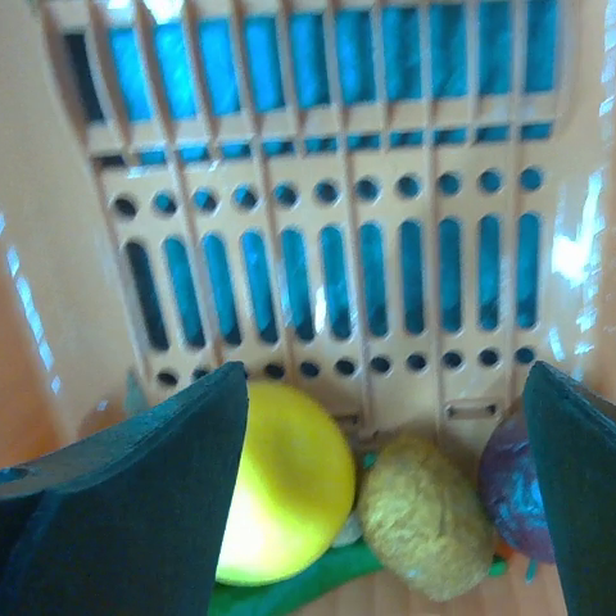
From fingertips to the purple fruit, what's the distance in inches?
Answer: About 4 inches.
